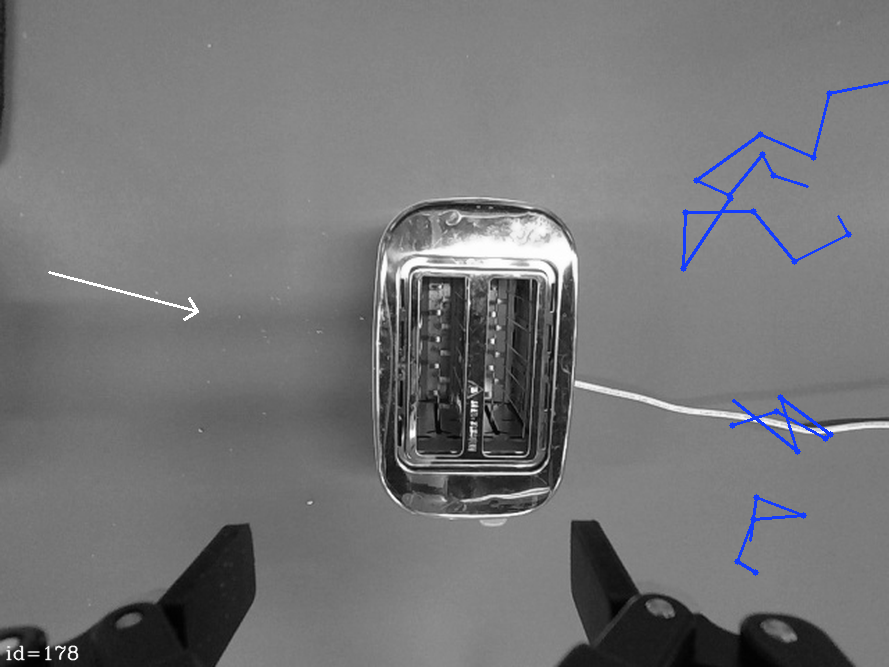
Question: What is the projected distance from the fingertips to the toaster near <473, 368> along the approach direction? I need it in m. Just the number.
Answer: 0.253

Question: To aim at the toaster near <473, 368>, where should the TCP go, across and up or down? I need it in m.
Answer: right: 0.033, up: 0.005

